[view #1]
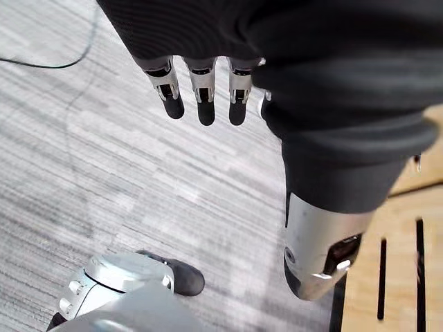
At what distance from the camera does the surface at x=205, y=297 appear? 538mm.
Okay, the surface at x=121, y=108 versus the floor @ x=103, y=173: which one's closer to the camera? The floor @ x=103, y=173.
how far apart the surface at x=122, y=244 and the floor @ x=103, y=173 205mm.
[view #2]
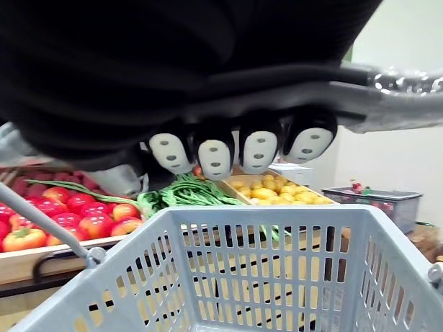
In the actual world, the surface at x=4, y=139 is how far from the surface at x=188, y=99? 106mm.
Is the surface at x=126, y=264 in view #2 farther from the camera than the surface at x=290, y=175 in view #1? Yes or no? Yes.
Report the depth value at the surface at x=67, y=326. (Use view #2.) 136mm.
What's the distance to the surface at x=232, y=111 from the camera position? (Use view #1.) 175mm.
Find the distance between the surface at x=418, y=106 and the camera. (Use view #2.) 89mm.
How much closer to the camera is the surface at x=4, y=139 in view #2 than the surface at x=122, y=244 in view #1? 424mm.
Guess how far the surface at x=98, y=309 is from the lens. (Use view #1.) 189mm.
